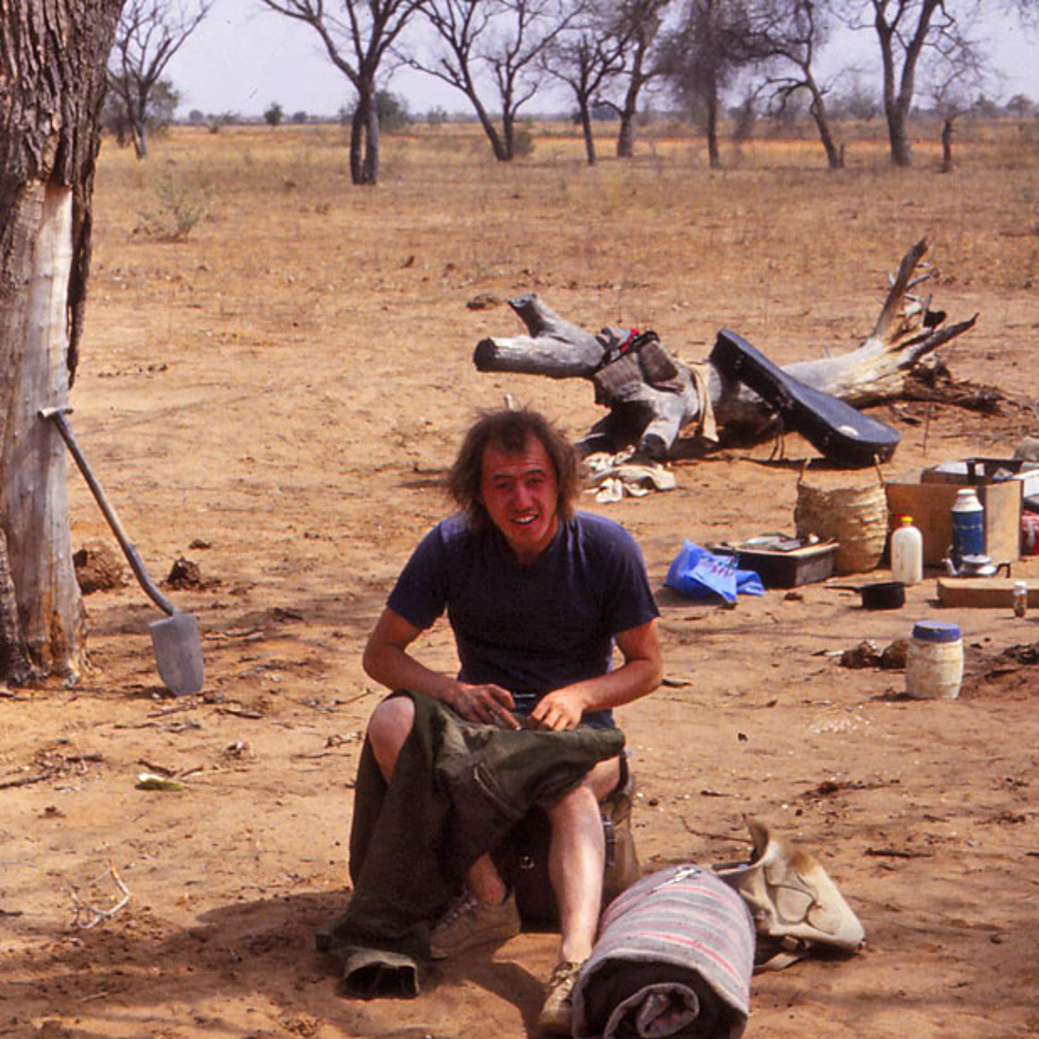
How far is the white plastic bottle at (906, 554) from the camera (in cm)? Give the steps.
Edge pixels: (906, 514), (906, 585)
True size ≈ 29.4 cm
Apparent size = 585 − 514 = 71 px
Focal length ≈ 1740 px
Depth = focal length × true size / apparent size = 1740 × 29.4 / 71 = 720.5 cm
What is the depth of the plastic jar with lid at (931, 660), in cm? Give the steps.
Edge pixels: (934, 621), (934, 700)
True size ≈ 25.3 cm
Apparent size = 700 − 621 = 79 px
Depth = focal length × true size / apparent size = 1740 × 25.3 / 79 = 557.2 cm
